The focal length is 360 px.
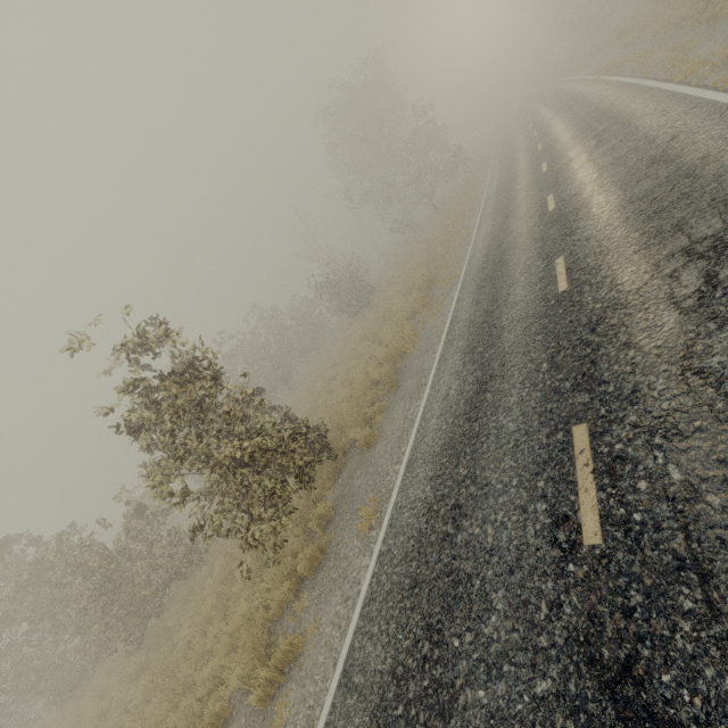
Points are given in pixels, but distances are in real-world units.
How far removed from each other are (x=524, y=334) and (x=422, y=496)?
3564 mm

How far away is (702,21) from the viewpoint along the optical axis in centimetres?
1272

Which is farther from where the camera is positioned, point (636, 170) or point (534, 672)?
point (636, 170)

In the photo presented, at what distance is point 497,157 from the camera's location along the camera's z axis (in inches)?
1147

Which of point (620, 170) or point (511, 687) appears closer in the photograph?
point (511, 687)

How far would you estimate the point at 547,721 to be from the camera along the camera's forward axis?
2.77 meters

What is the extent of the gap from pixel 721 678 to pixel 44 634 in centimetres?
2173

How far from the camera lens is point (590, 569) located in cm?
325

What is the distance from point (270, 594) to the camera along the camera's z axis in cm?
788

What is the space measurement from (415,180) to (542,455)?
32.7 m

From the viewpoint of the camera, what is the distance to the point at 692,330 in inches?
163

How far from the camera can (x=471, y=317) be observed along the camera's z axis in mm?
9805

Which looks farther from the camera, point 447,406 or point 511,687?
point 447,406

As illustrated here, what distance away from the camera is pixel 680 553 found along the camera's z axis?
284 cm

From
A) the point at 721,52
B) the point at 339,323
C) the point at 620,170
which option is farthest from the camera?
the point at 339,323

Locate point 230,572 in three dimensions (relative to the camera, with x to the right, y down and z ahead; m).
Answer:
(-4.20, 6.56, 11.45)

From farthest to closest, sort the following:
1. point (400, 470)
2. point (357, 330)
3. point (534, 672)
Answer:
1. point (357, 330)
2. point (400, 470)
3. point (534, 672)

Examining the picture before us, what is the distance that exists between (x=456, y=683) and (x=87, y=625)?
16272 millimetres

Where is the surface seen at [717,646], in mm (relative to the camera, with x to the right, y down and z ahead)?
(2297, 1838, 2367)

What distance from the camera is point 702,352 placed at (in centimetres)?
387

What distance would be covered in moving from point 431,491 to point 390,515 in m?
1.04

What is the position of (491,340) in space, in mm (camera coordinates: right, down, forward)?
(2766, -504, 7867)
